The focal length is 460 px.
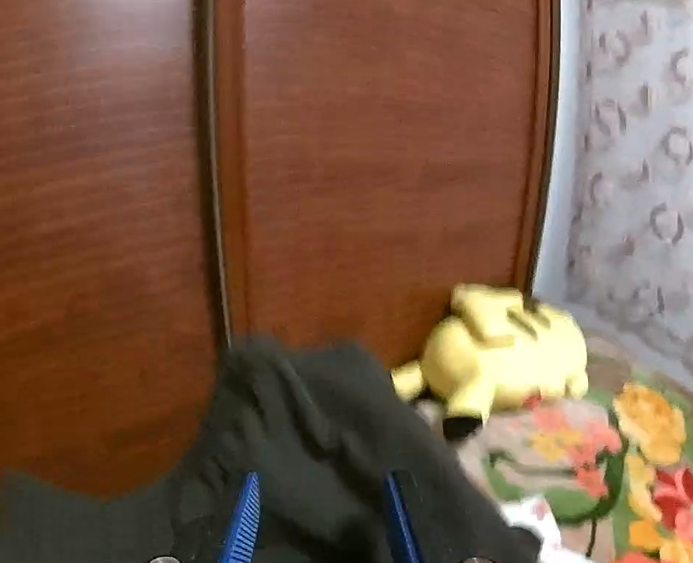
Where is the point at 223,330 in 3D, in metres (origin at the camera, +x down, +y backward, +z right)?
(0.062, -0.596, -0.161)

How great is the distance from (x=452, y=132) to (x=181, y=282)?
1.707 feet

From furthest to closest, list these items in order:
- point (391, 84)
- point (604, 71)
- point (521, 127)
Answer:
point (604, 71)
point (521, 127)
point (391, 84)

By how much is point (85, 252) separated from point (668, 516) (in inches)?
34.77

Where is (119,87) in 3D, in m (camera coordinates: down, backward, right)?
(-0.220, -0.432, -0.232)

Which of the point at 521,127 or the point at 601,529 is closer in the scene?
the point at 601,529

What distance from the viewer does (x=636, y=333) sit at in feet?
5.270

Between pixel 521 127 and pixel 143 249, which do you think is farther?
pixel 521 127

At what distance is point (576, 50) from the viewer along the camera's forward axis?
1.619 meters

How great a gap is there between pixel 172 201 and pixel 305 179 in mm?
189

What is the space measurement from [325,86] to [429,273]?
39.8 cm

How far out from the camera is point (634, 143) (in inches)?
59.72

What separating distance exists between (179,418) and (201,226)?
0.858 ft

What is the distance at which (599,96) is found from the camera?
159.9cm

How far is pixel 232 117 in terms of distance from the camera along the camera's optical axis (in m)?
0.525

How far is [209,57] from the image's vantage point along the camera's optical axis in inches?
18.83

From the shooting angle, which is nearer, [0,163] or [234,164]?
[0,163]

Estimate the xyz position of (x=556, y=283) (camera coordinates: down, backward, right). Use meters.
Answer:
(-0.024, -1.920, 0.920)

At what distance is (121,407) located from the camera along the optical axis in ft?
1.732

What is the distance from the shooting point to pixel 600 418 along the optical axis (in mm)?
754

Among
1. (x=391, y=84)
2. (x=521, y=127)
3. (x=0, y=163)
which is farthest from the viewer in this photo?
(x=521, y=127)

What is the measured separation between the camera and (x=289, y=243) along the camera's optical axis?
0.645m

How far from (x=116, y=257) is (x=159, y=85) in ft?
0.661
